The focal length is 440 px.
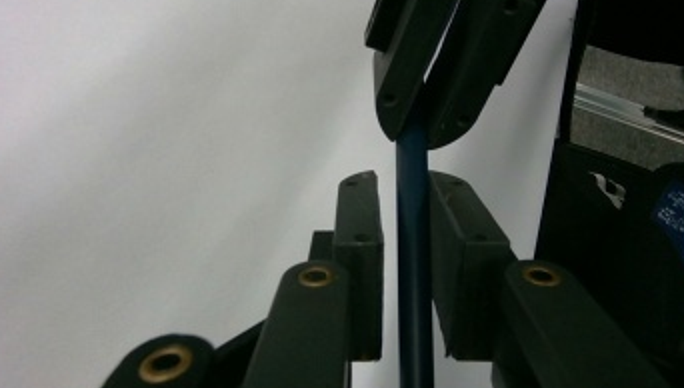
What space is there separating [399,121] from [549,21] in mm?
225

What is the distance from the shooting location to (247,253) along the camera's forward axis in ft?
0.551

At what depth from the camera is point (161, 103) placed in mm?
203

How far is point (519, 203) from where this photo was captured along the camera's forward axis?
0.630 feet

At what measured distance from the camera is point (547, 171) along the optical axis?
204 millimetres

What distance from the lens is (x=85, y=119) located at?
0.194 metres

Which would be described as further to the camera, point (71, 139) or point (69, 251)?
point (71, 139)

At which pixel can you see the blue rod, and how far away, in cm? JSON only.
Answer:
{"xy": [415, 239], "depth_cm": 8.9}

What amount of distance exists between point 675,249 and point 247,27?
25.1cm

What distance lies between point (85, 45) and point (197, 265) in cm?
13.6

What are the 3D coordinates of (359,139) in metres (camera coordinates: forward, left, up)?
(0.202, -0.008, 0.026)

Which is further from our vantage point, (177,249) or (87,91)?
(87,91)

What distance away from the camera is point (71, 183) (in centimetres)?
17.7

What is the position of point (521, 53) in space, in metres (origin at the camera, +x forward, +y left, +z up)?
(0.247, -0.106, 0.083)

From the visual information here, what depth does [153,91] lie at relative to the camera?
0.677 ft

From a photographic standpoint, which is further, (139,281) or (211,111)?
(211,111)

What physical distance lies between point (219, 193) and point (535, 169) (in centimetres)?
14.5

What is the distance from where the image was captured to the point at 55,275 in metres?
0.157
